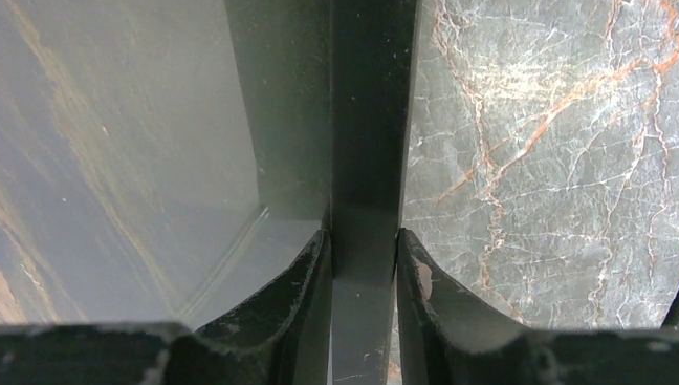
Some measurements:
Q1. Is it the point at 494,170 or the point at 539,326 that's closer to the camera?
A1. point at 494,170

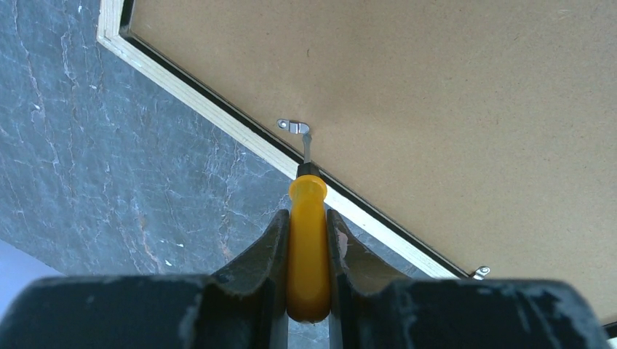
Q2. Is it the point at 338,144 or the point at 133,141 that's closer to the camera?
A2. point at 338,144

